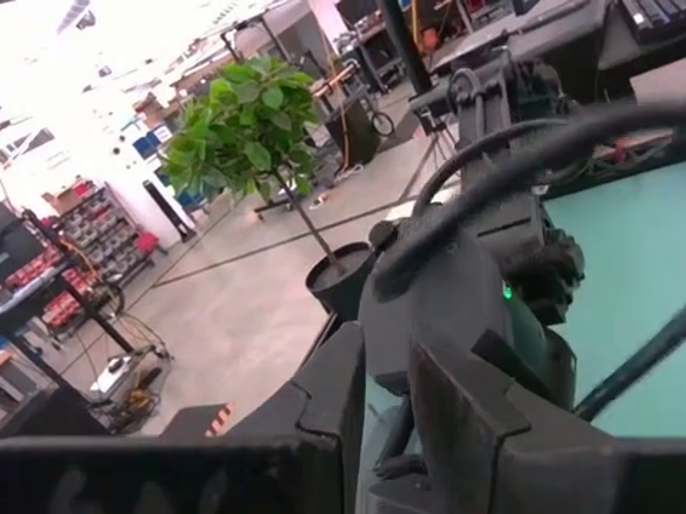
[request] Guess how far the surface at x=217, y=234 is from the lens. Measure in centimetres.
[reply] Roughly 615.1 centimeters
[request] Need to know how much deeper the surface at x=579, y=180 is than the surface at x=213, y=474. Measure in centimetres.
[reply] Roughly 69.7 centimeters
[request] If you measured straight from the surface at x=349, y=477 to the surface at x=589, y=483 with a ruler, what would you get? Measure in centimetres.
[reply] Roughly 3.6 centimeters
